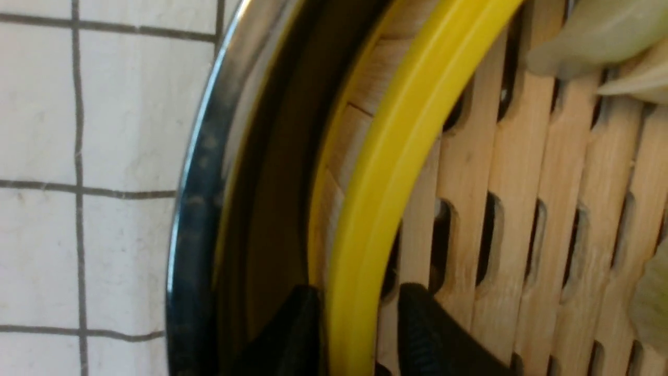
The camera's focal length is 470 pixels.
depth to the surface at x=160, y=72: 13.9 cm
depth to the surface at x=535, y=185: 13.9 cm
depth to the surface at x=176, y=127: 14.5 cm
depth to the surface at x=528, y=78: 13.1 cm
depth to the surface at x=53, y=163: 14.1 cm
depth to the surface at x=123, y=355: 15.4 cm
